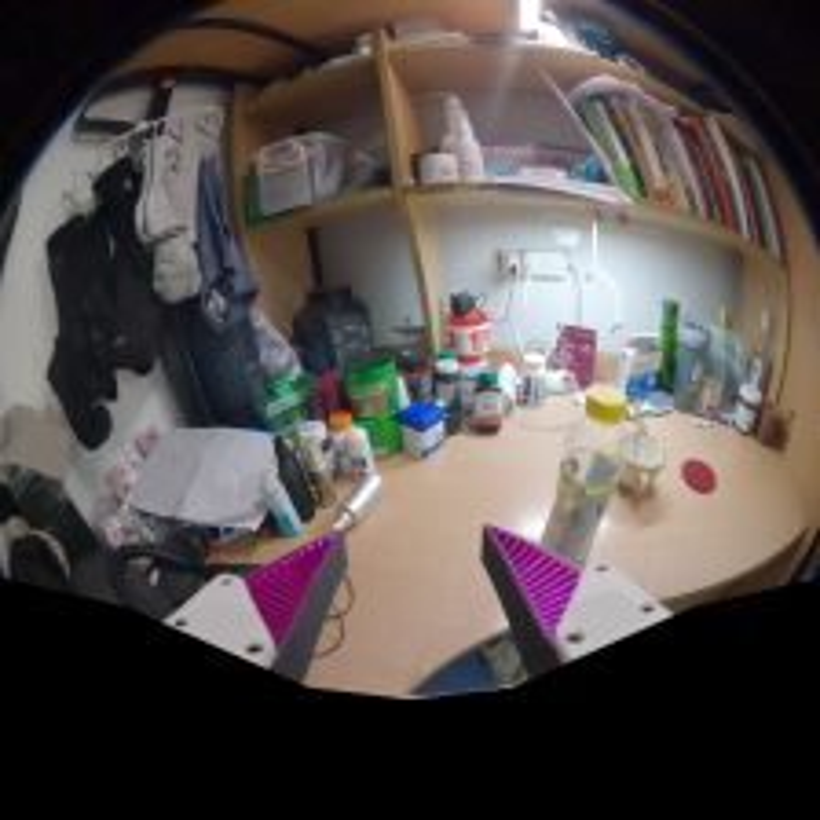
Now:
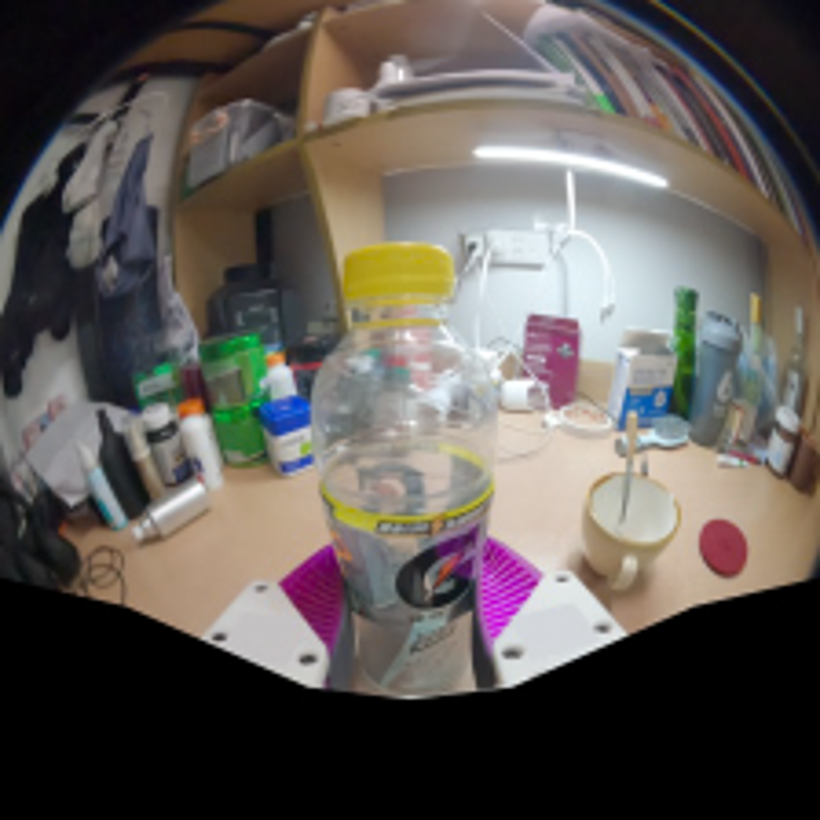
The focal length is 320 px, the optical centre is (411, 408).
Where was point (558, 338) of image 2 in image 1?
[581, 341]
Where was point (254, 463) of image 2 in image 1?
[391, 454]
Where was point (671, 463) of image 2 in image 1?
[660, 424]
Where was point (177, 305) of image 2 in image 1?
[264, 326]
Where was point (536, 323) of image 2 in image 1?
[566, 331]
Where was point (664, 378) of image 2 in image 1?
[654, 366]
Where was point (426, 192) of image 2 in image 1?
[466, 215]
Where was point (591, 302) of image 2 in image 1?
[597, 303]
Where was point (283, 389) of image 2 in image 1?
[402, 395]
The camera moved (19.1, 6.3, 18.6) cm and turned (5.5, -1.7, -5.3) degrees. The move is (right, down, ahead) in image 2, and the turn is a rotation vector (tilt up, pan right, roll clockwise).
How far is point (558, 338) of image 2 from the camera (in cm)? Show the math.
Same point in image 1: (581, 341)
Lens distortion: too large to triangulate
Depth ~ 49.6 cm
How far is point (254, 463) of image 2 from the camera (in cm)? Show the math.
Same point in image 1: (391, 454)
Lens distortion: too large to triangulate
Depth ~ 40.6 cm
